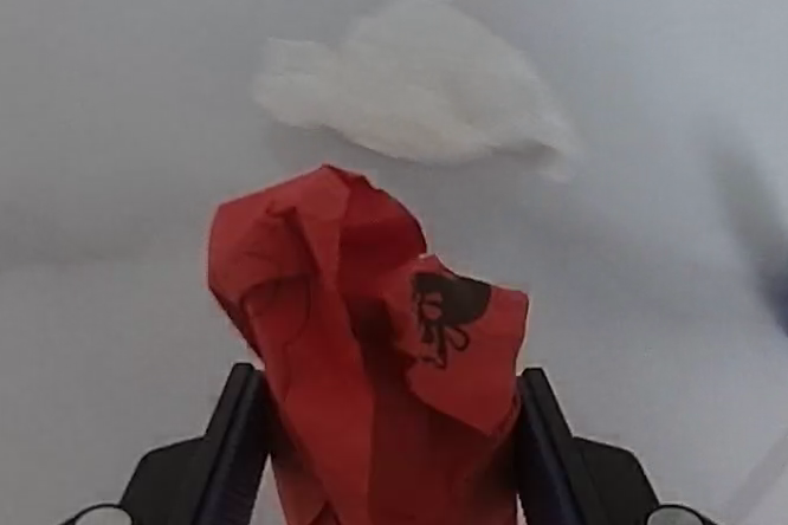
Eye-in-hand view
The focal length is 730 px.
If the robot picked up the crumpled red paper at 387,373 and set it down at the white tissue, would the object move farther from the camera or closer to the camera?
farther

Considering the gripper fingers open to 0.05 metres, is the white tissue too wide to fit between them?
yes

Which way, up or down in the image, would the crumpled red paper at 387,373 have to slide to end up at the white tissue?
up

